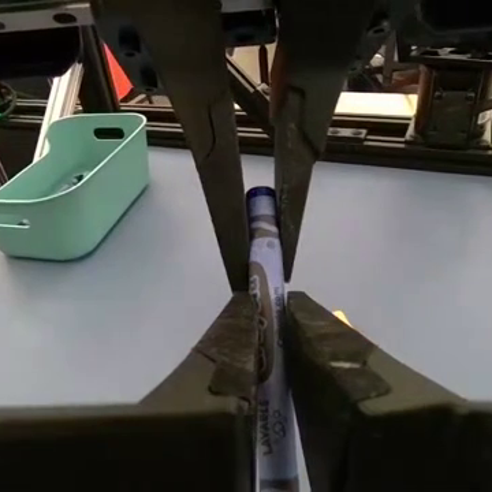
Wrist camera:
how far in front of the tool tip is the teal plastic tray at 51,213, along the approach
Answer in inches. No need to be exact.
8
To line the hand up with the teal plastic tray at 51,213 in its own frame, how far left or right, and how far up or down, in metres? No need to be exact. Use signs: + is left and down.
(0.13, 0.03)
